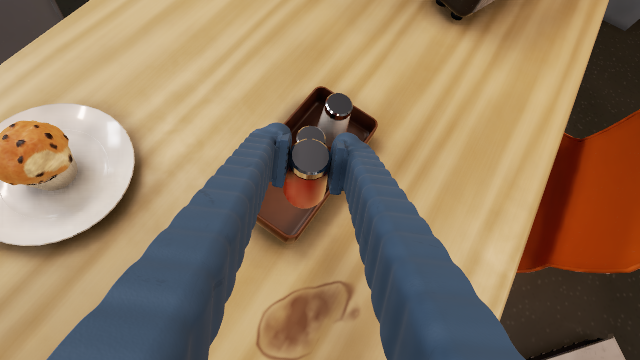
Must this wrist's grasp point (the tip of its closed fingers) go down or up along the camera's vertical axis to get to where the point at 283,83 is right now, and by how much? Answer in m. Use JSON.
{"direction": "up", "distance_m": 0.122}

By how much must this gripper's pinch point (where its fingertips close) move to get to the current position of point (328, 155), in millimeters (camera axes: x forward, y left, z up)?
(-9, -15, 1)

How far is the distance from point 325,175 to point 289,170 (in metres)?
0.031

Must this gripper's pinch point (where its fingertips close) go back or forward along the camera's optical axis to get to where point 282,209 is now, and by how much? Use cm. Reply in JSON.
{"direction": "forward", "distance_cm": 14.2}

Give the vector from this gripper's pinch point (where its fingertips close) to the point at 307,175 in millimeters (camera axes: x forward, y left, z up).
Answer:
(-16, 1, -15)

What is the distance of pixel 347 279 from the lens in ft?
1.394

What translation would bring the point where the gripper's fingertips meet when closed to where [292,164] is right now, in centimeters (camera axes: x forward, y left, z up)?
(-1.5, 1.4, -0.6)

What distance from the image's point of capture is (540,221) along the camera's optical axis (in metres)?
0.804

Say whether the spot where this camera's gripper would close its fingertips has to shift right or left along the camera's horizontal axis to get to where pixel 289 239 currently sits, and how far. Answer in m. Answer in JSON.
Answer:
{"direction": "left", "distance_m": 0.026}

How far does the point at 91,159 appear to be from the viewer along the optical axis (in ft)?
1.433

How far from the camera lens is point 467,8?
58.6cm

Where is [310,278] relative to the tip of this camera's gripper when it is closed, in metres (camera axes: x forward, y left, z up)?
(0.117, 0.003, -0.134)

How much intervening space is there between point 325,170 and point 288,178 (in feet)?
0.131

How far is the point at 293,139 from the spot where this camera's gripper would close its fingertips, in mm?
189

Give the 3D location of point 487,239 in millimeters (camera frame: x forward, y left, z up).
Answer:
(469, -219, -78)

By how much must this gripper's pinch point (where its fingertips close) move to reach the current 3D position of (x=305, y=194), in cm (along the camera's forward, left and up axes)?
(1.6, 0.4, -3.2)

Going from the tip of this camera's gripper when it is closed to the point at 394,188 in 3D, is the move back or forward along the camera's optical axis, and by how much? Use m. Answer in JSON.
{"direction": "back", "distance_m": 0.111}

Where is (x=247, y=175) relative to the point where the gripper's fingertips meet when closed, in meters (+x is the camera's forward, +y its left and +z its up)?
(-0.125, 0.027, -0.017)

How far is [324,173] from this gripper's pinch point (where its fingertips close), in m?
0.019

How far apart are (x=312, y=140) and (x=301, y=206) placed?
7.3 centimetres
